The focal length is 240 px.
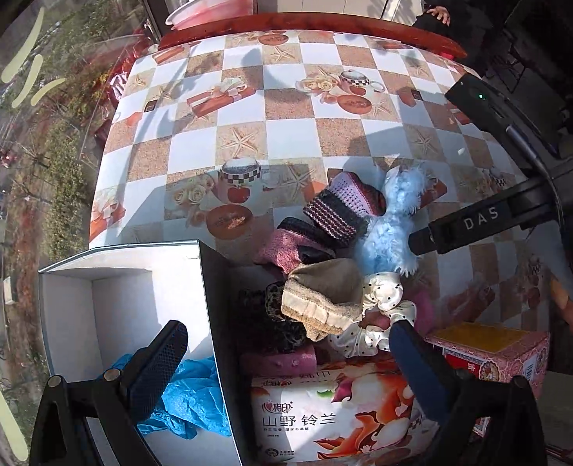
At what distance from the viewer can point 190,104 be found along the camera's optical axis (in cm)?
30.4

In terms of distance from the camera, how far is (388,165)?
0.288 metres

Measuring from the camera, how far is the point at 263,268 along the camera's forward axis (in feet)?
0.832

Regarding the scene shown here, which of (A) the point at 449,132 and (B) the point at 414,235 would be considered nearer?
(B) the point at 414,235

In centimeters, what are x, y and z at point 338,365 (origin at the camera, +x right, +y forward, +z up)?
(5.3, 21.3, -13.2)

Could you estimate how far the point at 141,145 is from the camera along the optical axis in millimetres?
287

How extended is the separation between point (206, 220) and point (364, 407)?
0.827ft

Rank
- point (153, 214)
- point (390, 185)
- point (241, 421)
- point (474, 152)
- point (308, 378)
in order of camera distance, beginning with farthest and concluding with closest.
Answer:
point (474, 152) → point (153, 214) → point (390, 185) → point (308, 378) → point (241, 421)

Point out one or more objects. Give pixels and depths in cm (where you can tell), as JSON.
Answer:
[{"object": "crumpled blue cloth", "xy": [194, 394], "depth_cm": 17.2}, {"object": "pink carton", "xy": [490, 355]}, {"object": "white box", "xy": [71, 300]}, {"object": "dark leopard-print fabric", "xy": [270, 316], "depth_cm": 19.5}, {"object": "fluffy light-blue plush", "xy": [392, 225], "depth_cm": 22.0}, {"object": "cream polka-dot scrunchie", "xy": [380, 316], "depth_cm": 22.2}]

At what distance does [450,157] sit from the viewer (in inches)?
11.71

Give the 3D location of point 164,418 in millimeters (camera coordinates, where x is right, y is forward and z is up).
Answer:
(-135, 178, -198)

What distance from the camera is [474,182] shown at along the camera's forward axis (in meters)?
0.290

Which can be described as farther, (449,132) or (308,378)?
(449,132)

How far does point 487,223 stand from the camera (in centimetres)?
10.1

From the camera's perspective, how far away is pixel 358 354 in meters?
0.213

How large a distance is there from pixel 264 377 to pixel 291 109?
0.323 m

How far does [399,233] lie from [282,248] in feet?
0.372

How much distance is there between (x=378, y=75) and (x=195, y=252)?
398 mm
